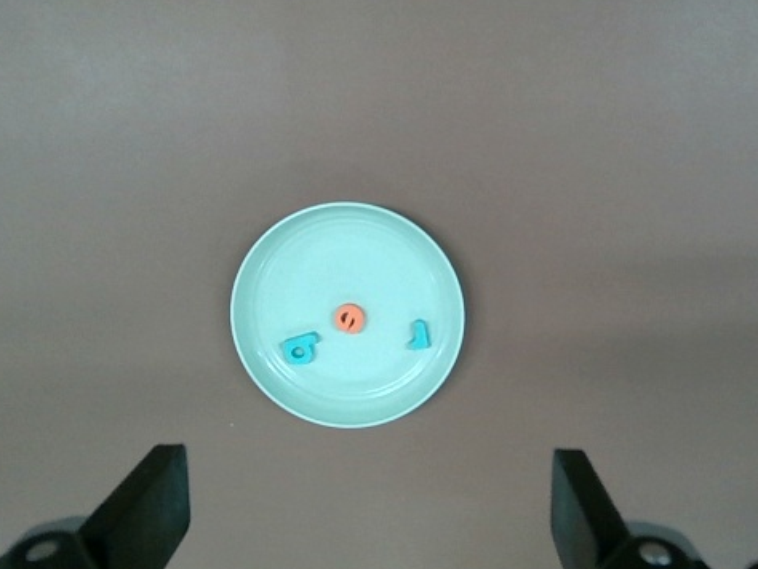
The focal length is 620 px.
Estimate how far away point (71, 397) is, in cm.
56.8
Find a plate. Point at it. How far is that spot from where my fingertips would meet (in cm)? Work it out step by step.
Where the fingertips would meet: pixel (375, 462), depth ≈ 16.4 cm
Plate: pixel (346, 298), depth ≈ 54.2 cm
Ahead = object depth - fingertip depth = 54.2 - 16.4 = 37.8 cm
Right of the fingertips ≈ -5.1 cm
Down from the fingertips ≈ -0.7 cm
Straight-line distance = √(ahead² + right² + down²) = √(37.8² + (-5.1)² + (-0.7)²) = 38.1 cm
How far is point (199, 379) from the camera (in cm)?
56.3
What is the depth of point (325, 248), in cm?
53.5
